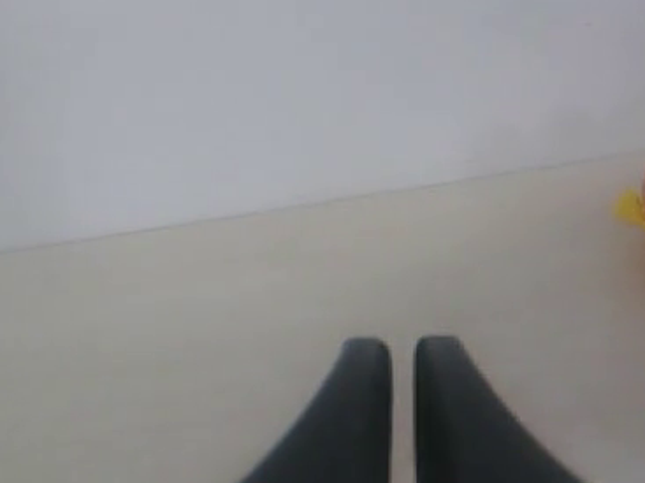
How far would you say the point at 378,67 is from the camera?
559 mm

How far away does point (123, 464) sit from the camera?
380mm

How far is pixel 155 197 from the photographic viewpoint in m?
0.58

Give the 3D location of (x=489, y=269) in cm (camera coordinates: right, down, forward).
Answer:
(9.3, 1.6, 47.8)

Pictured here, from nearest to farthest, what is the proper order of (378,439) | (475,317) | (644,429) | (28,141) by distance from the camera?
(378,439)
(644,429)
(475,317)
(28,141)

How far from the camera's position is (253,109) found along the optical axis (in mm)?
562

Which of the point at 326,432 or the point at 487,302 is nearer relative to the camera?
the point at 326,432

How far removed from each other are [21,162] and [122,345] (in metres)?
0.16

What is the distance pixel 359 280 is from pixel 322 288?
0.02 meters

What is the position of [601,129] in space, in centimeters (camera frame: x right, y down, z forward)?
(20.0, -8.0, 60.2)

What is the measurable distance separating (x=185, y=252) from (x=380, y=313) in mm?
159

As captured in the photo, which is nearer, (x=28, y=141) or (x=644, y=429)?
(x=644, y=429)

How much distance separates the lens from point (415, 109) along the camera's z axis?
1.891ft

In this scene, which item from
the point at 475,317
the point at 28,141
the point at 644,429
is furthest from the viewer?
the point at 28,141

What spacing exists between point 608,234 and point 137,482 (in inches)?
11.46

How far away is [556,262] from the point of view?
0.47m

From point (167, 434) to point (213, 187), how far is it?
22.7cm

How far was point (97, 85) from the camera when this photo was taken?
1.781 feet

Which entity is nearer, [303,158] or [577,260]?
[577,260]

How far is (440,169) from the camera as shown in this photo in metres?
0.60

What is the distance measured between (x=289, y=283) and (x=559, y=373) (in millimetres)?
173

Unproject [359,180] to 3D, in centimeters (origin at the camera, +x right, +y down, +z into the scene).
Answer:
(2.5, -4.2, 59.5)

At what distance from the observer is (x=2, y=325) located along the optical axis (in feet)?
1.66
